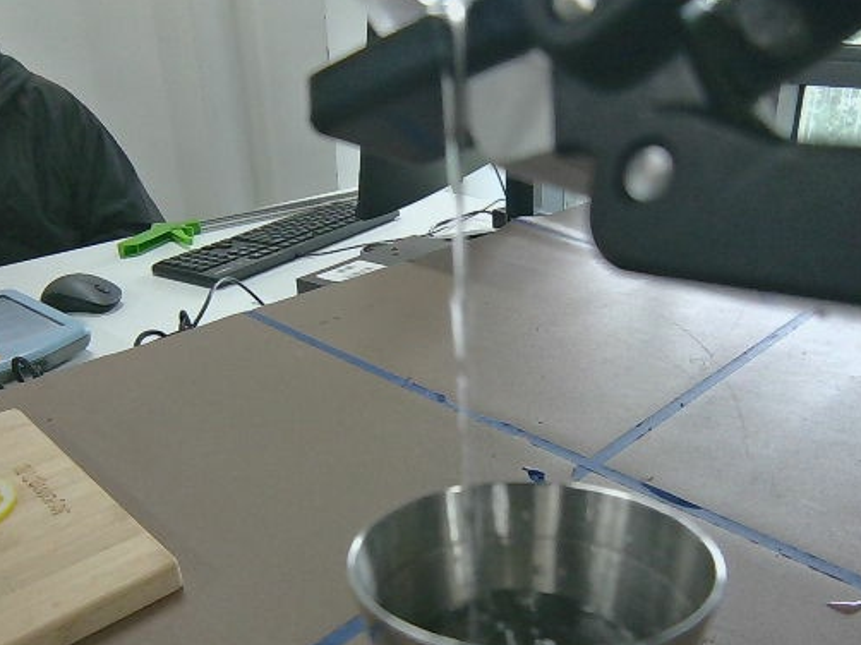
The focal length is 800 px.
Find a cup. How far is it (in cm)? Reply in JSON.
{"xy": [537, 614], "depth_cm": 15.3}
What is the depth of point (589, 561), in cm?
15.6
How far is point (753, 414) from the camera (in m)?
0.569
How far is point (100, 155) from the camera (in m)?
1.520
